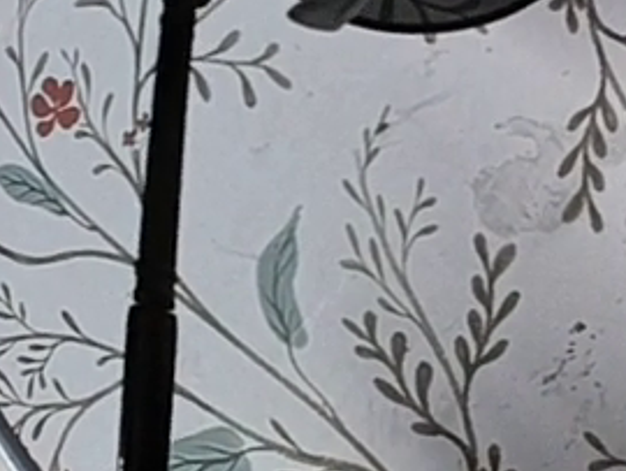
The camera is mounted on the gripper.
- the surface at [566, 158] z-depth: 0.145 meters
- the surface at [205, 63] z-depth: 0.175 meters
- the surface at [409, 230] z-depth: 0.156 meters
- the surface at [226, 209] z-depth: 0.171 meters
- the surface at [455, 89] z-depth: 0.154 meters
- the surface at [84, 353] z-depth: 0.183 meters
